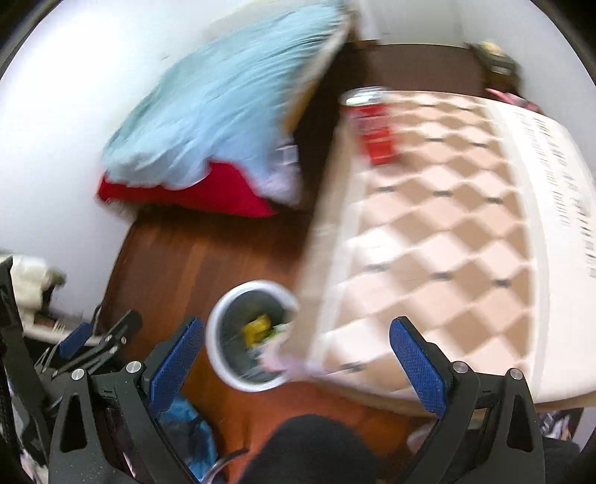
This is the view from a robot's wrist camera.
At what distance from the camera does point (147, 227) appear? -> 143.4 cm
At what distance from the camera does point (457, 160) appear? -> 27.8 cm
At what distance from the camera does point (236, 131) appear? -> 46.4 cm
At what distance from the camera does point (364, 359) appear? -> 22.8 cm
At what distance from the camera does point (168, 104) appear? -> 98.8 cm
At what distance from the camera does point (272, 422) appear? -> 61.9 cm
